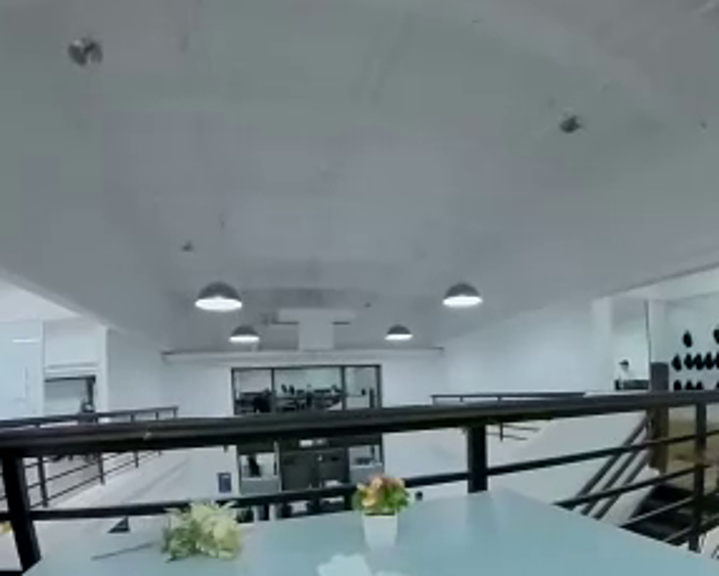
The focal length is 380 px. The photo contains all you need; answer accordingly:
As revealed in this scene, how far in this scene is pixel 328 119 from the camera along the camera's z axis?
11.439 ft

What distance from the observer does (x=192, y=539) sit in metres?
0.61

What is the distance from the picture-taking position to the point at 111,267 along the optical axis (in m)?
4.22

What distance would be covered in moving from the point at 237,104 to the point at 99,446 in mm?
3055

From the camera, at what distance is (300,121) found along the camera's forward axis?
3497 millimetres

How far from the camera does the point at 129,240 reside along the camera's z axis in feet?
14.56

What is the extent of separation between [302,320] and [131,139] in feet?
12.84

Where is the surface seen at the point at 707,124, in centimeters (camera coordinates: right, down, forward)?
(300.8, -175.7, 266.5)

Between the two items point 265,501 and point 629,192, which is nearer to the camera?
point 265,501

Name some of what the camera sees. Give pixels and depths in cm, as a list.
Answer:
- pack (363,574): 40.9 cm

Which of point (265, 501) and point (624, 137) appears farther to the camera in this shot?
point (624, 137)

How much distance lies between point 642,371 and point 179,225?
20.630ft

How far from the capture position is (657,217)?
3147 mm

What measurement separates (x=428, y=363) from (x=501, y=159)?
14.571 feet

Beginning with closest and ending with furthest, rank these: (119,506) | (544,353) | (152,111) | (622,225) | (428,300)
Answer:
(119,506), (152,111), (622,225), (544,353), (428,300)

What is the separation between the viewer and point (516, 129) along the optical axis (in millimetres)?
3444

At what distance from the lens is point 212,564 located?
1.831ft

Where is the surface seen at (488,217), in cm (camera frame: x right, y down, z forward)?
(159.2, -94.1, 473.5)
